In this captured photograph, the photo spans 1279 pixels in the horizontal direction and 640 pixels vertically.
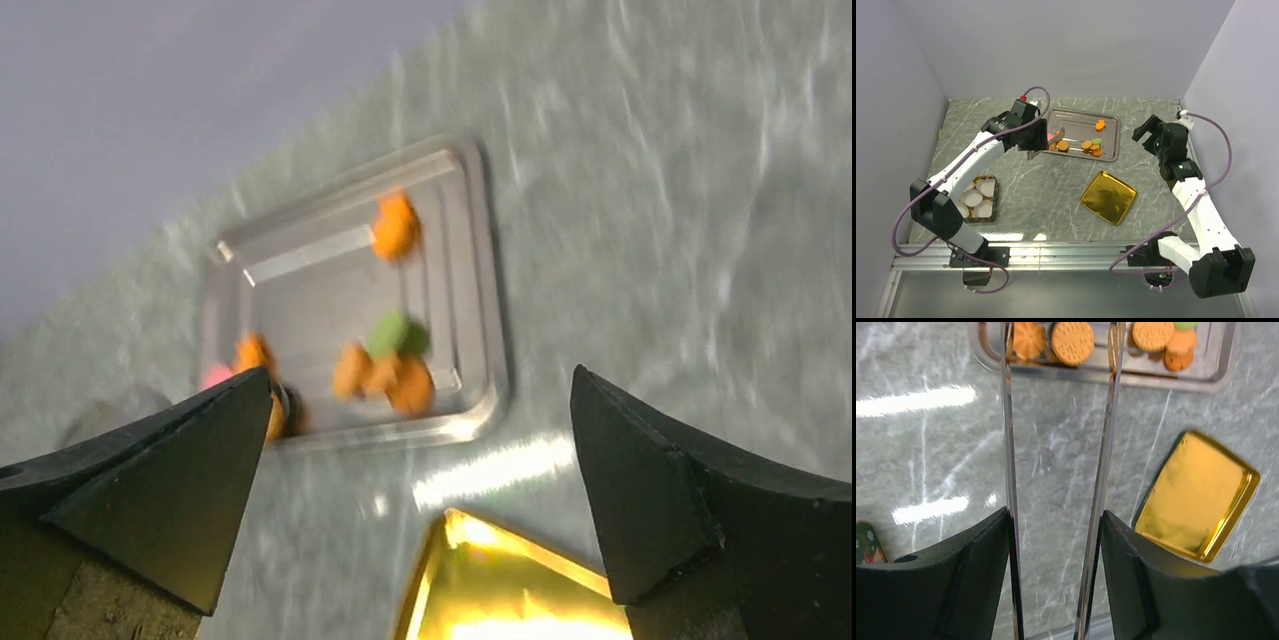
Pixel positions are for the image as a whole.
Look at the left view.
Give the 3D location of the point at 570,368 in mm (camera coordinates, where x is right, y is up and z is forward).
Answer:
(94, -36, 368)

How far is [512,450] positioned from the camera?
14.73 inches

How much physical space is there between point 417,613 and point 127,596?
34.2 centimetres

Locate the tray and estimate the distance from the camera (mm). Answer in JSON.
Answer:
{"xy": [307, 281], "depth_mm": 513}

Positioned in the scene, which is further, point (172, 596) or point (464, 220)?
point (464, 220)

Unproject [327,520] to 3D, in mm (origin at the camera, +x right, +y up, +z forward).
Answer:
(-90, -170, 436)

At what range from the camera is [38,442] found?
2.265 ft

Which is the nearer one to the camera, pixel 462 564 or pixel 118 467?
pixel 118 467

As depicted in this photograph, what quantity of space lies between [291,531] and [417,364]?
18.7cm

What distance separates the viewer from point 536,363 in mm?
380

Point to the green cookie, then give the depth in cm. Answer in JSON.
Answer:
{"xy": [390, 332], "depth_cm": 41.8}

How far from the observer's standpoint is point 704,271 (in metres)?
0.340

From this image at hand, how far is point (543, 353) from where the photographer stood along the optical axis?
38.0cm

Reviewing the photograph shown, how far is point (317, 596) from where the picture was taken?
1.392 ft

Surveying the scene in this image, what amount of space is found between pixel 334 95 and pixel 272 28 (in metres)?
0.095

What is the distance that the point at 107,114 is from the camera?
51.3 cm

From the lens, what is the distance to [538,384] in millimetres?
377

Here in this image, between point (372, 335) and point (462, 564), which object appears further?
point (372, 335)

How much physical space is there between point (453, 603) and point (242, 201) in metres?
0.465
